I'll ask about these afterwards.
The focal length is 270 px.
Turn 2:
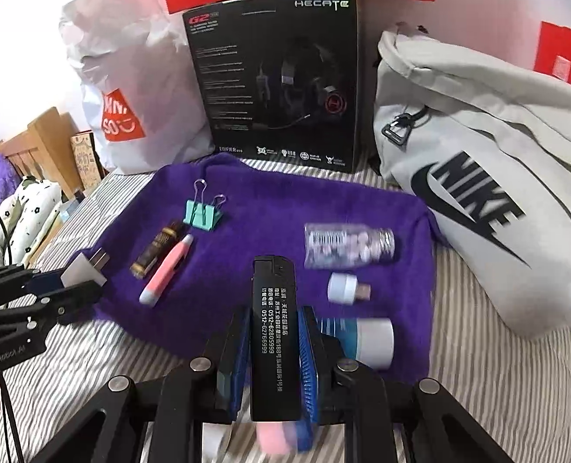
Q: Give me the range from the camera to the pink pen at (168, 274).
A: About 9.6 in.
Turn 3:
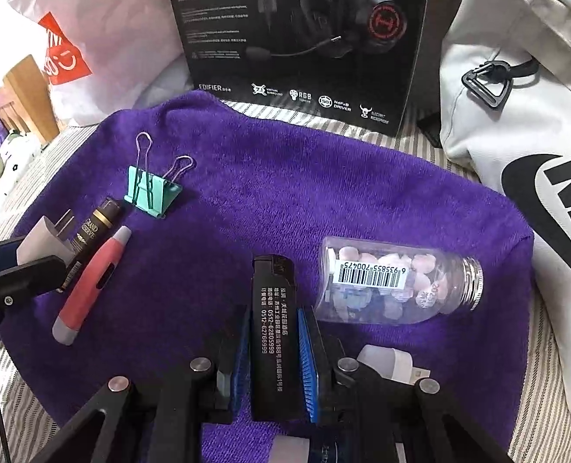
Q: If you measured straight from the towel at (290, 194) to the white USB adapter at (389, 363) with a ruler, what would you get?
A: About 4.4 in.
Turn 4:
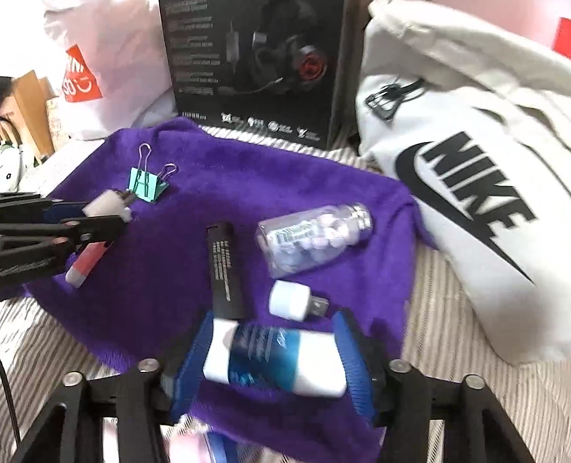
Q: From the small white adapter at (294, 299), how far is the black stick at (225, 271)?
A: About 2.1 in.
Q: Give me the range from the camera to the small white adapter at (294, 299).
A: About 6.1 in.
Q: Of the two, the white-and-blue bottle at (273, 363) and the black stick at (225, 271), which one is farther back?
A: The black stick.
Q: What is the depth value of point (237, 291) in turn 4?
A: About 6.6 in.
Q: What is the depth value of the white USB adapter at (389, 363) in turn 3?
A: About 3.7 in.
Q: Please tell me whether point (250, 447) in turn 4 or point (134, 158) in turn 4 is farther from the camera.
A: Point (134, 158) in turn 4.
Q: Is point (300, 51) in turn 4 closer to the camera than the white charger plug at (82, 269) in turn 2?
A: No.
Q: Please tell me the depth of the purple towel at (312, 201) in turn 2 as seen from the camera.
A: About 11.3 in.
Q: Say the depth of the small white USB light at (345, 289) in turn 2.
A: About 8.0 in.
